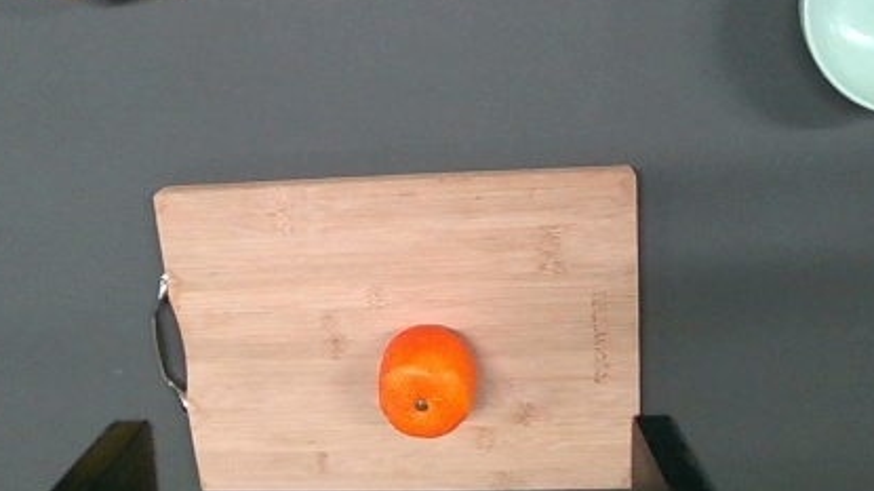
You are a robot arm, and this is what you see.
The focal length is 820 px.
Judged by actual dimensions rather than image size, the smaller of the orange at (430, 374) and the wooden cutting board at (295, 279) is the orange.
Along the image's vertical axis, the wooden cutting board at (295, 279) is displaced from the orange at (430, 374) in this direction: up.
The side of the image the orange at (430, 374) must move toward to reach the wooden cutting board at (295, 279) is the left.
